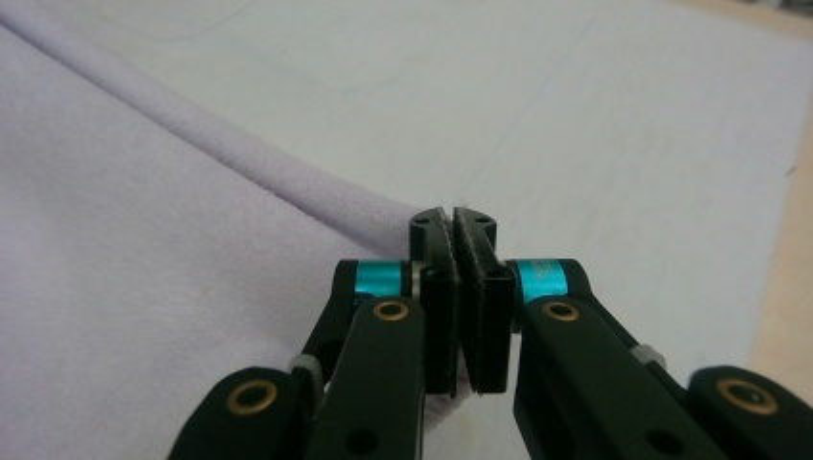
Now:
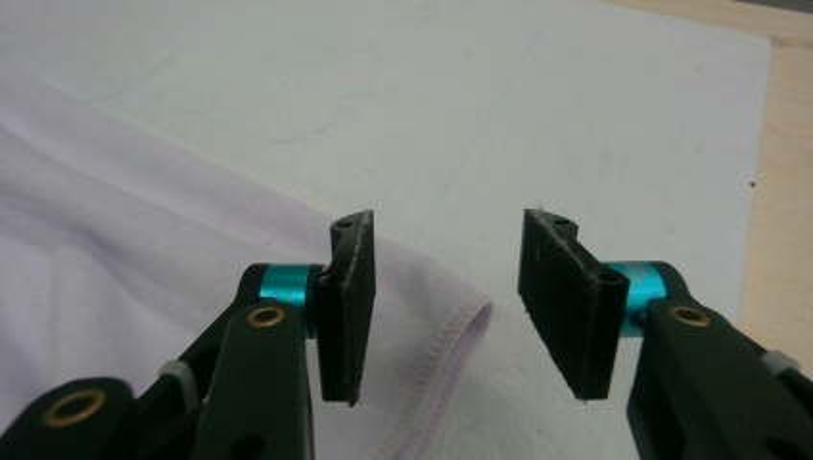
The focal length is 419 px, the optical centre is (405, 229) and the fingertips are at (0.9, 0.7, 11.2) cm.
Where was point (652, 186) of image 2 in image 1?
[692, 163]
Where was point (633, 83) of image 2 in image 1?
[681, 73]
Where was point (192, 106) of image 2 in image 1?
[263, 52]
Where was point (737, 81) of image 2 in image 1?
[783, 80]
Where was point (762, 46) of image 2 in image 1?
[811, 52]
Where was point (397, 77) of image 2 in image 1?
[456, 45]
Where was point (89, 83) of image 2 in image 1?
[168, 24]
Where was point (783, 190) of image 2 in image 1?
out of view
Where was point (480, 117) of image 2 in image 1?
[533, 88]
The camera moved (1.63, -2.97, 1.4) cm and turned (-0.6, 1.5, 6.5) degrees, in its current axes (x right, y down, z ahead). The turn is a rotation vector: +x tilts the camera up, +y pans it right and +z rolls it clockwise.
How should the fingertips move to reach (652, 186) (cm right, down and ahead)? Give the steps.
Match in image 1: (692, 163)
Lens distortion: small
With the camera's turn undone = (692, 163) rotated by (0.6, -1.5, -6.5) degrees = (667, 129)
Shift in y = 129 − 186 = -57 px
Pixels from centre = 129 − 229 = -100 px
Depth = (focal length × move down − pixels from centre × move ahead) ÷ shift = (419 × (-2.97) − (-100) × 1.4) ÷ (-57) = (-1244.43 − (-140)) ÷ (-57) = -1104.43 ÷ (-57) = 19.4 cm
Right of the camera = (x − centre x) × depth ÷ focal length = (652 − 405) × 19.4 ÷ 419 = 11.4 cm
Down from the camera = (y − centre y) × depth ÷ focal length = (186 − 229) × 19.4 ÷ 419 = -2.0 cm
Offset = (right, down, depth) − fingertips = (11.4, -2.0, 19.4) − (0.9, 0.7, 11.2) = (10.5, -2.7, 8.2) cm
Between the fingers? no
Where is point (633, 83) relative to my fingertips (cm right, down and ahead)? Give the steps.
Match in image 1: (681, 73)
Lens distortion: small
With the camera's turn undone = (681, 73) rotated by (0.6, -1.5, -6.5) degrees = (647, 41)
Shift in y = 41 − 83 = -42 px
Pixels from centre = 41 − 229 = -188 px
Depth = (focal length × move down − pixels from centre × move ahead) ÷ shift = (419 × (-2.97) − (-188) × 1.4) ÷ (-42) = (-1244.43 − (-263.2)) ÷ (-42) = -981.23 ÷ (-42) = 23.4 cm
Right of the camera = (x − centre x) × depth ÷ focal length = (633 − 405) × 23.4 ÷ 419 = 12.7 cm
Down from the camera = (y − centre y) × depth ÷ focal length = (83 − 229) × 23.4 ÷ 419 = -8.2 cm
Offset = (right, down, depth) − fingertips = (12.7, -8.2, 23.4) − (0.9, 0.7, 11.2) = (11.8, -8.9, 12.2) cm
Between the fingers? no
